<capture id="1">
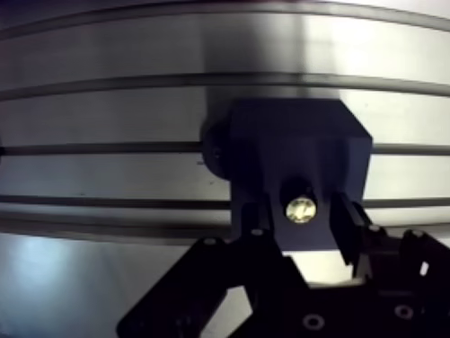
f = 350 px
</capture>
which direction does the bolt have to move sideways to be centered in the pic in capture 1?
left
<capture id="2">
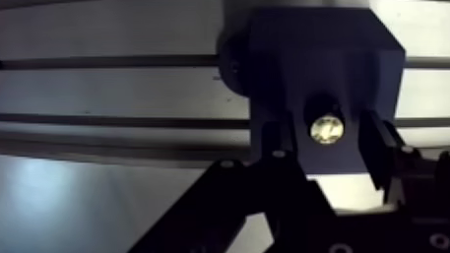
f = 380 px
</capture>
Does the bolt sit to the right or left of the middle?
right
